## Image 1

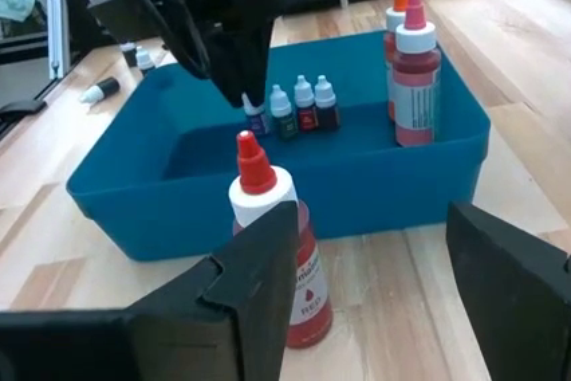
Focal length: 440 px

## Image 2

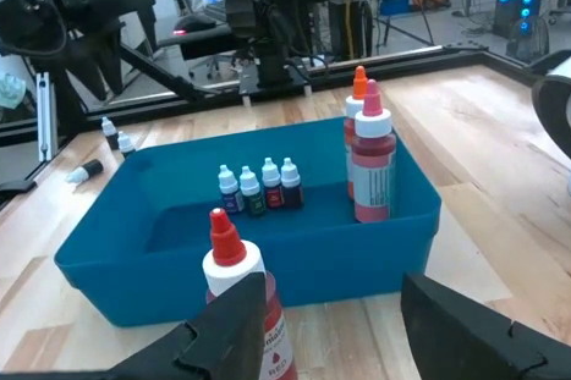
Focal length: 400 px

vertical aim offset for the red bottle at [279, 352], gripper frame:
83 mm down.
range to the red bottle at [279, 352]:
208 mm.
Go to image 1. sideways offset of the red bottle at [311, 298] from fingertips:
19 mm to the left.
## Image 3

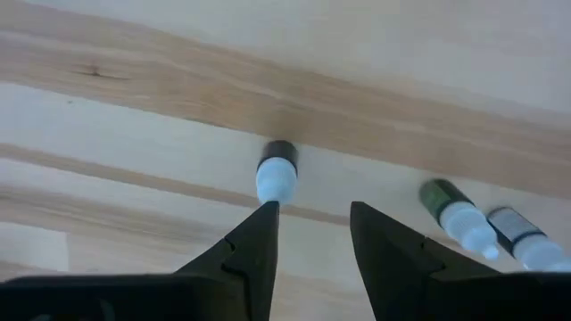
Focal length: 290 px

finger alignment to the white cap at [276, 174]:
15 mm to the left and 7 mm up.
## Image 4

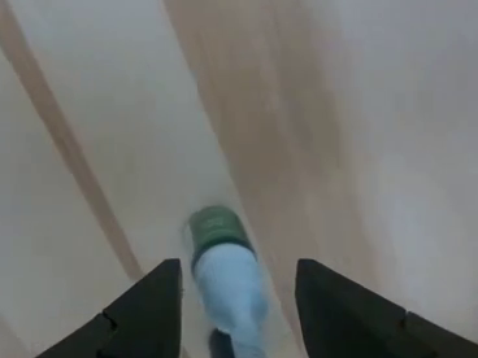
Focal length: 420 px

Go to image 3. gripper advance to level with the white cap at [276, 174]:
18 mm.
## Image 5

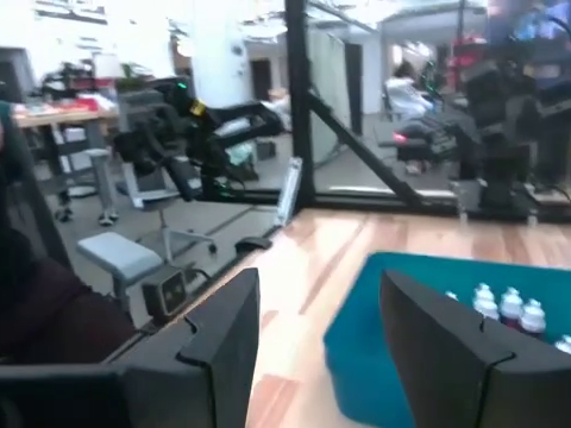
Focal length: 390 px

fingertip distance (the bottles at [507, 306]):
337 mm.
